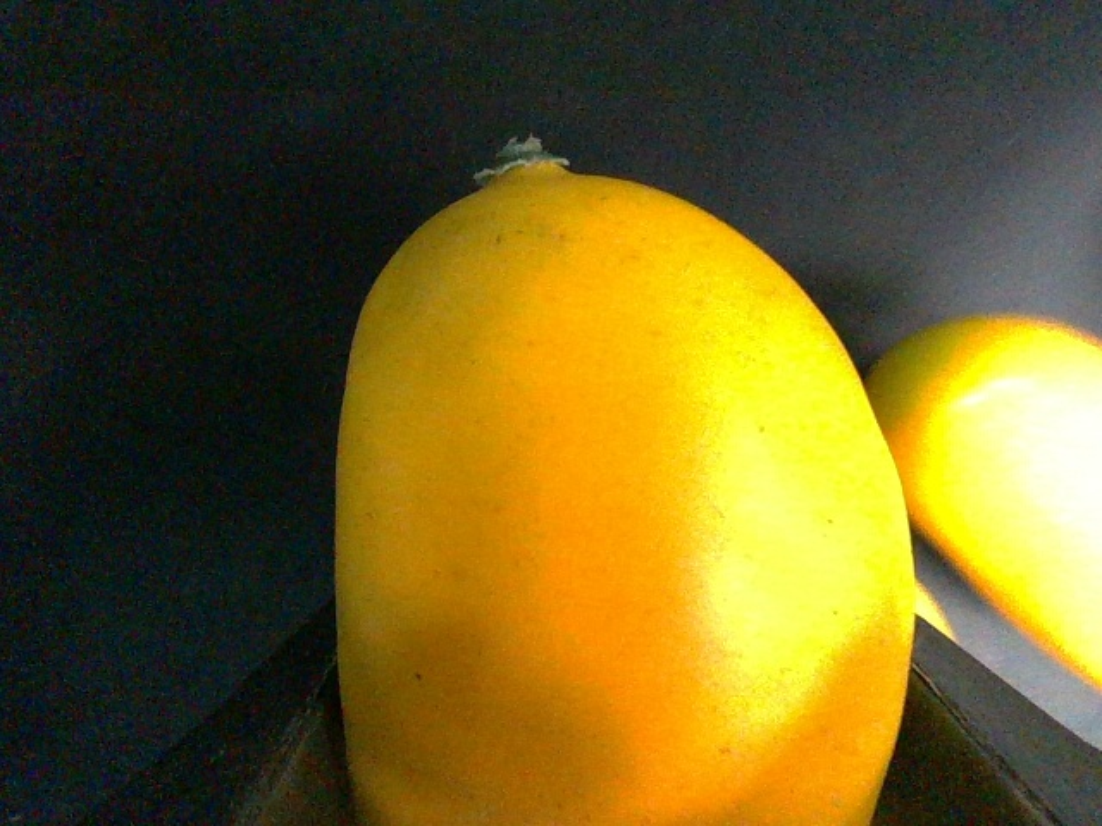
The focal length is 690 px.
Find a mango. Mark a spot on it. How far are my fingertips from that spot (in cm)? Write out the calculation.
Where the fingertips would meet: pixel (605, 575), depth ≈ 10.0 cm
Mango: pixel (620, 518), depth ≈ 6.0 cm
Forward = object depth - fingertip depth = 6.0 - 10.0 = -4.0 cm
Right of the fingertips ≈ -0.2 cm
Down from the fingertips ≈ -1.4 cm
Distance = √(forward² + right² + down²) = √((-4.0)² + (-0.2)² + (-1.4)²) = 4.2 cm
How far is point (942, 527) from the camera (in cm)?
13.9
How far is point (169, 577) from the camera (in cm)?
18.3
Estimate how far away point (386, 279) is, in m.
0.08
